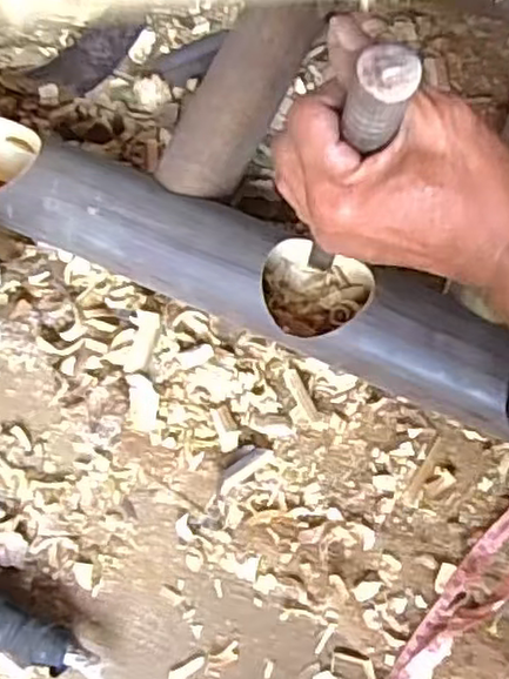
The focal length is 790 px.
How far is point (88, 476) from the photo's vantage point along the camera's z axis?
518 millimetres

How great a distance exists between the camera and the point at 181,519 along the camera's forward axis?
1.661 ft

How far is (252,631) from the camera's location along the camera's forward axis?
1.598 ft

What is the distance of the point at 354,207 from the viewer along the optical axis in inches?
13.87

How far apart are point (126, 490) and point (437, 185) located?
28.9 cm

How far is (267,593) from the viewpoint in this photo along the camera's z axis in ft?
1.615

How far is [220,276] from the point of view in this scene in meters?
0.501

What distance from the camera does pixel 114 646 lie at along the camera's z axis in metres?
0.481

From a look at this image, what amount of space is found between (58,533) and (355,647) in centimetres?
19.8

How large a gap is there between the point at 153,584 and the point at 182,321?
0.579 feet

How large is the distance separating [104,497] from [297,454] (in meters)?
0.131

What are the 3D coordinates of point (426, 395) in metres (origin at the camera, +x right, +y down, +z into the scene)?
(0.104, 0.034, 0.495)

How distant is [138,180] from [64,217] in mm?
55

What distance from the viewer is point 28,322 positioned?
1.774ft

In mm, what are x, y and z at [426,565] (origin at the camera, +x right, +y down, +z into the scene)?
(104, 139, 497)

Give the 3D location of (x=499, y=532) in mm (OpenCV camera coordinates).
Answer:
(151, 120, 507)

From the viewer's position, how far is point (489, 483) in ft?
1.701
